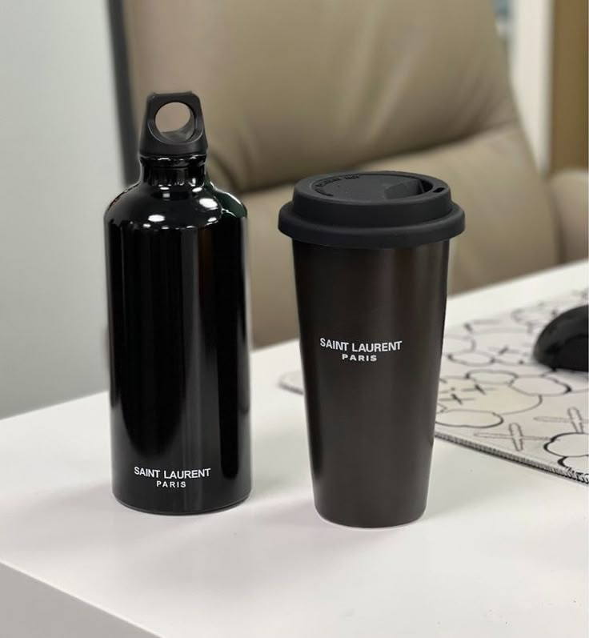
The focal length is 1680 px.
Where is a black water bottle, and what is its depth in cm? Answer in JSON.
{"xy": [178, 330], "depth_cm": 90.3}
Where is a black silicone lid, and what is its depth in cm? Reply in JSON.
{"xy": [371, 210], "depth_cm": 84.5}
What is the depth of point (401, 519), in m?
0.917
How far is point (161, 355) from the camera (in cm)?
90.7
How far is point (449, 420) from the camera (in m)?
1.064
